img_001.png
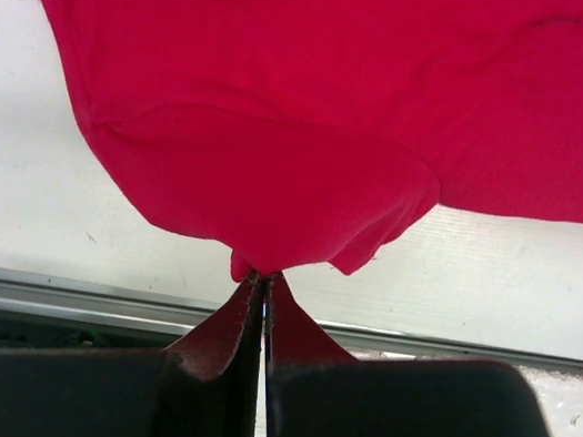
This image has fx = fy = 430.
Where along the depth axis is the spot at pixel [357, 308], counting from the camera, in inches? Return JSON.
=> {"answer_in": 12.6}
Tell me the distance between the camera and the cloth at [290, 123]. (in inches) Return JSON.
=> {"answer_in": 10.7}
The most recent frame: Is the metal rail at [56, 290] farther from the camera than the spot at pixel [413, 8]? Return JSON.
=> {"answer": true}
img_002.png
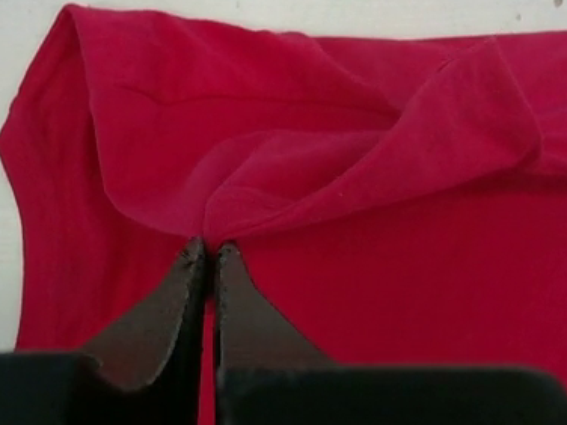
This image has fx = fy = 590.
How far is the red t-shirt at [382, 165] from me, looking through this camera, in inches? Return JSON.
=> {"answer_in": 10.3}
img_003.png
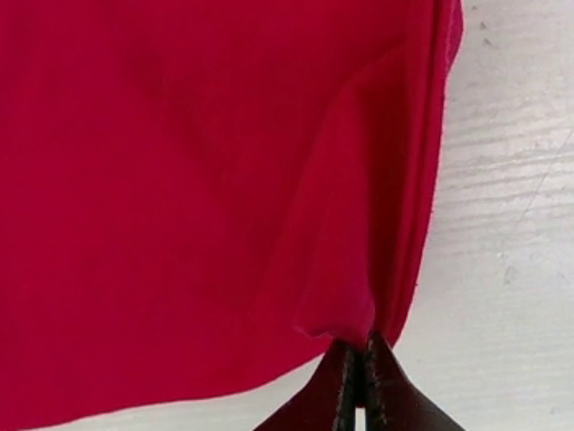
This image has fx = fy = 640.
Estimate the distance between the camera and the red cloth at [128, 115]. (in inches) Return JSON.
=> {"answer_in": 7.9}
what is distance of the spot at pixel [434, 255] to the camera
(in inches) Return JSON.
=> {"answer_in": 8.1}
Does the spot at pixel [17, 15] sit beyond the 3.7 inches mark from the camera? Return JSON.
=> {"answer": true}
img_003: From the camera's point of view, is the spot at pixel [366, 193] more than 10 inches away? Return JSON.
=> {"answer": false}
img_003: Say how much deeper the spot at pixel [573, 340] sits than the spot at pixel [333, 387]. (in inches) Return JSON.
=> {"answer_in": 4.1}
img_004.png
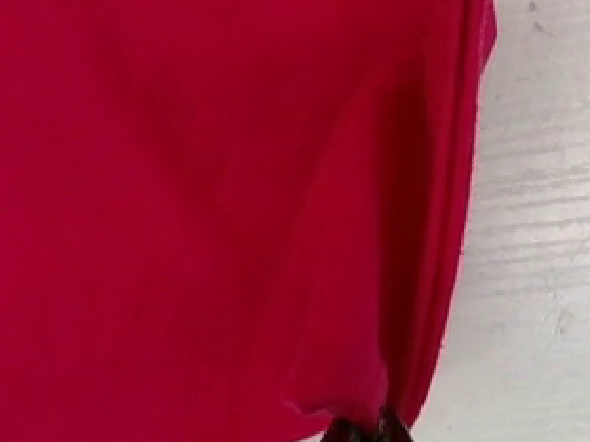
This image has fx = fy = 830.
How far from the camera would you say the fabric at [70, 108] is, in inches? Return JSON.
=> {"answer_in": 8.2}
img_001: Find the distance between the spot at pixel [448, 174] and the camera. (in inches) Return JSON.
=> {"answer_in": 11.0}
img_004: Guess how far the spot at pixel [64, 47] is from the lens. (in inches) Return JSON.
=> {"answer_in": 8.1}
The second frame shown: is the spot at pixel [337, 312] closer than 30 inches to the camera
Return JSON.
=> {"answer": true}
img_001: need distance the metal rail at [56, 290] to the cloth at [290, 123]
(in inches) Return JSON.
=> {"answer_in": 8.3}
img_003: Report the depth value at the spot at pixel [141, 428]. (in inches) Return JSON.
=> {"answer_in": 9.5}
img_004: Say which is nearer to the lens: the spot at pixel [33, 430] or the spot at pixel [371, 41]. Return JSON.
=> {"answer": "spot at pixel [371, 41]"}
